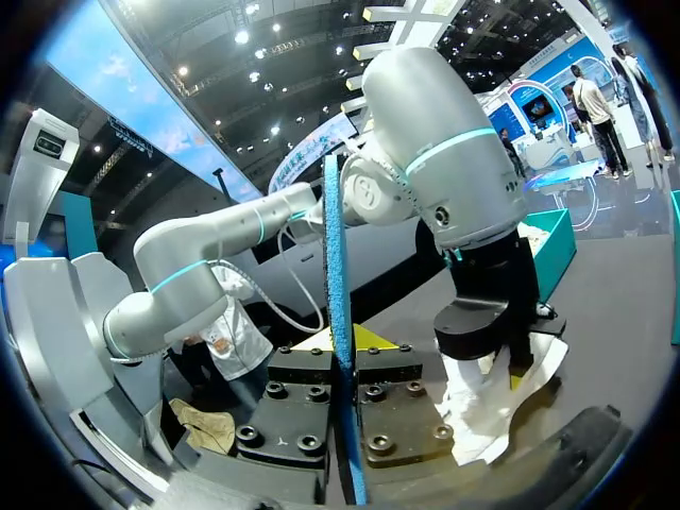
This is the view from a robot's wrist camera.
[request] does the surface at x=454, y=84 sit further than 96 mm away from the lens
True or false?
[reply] true
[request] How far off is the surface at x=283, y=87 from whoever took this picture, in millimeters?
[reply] 4676
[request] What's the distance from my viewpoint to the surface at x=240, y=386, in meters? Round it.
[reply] 1.03
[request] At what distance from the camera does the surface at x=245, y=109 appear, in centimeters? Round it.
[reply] 471
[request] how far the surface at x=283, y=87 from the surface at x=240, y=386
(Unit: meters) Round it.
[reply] 6.21
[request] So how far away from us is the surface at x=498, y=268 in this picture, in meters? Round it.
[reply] 0.15
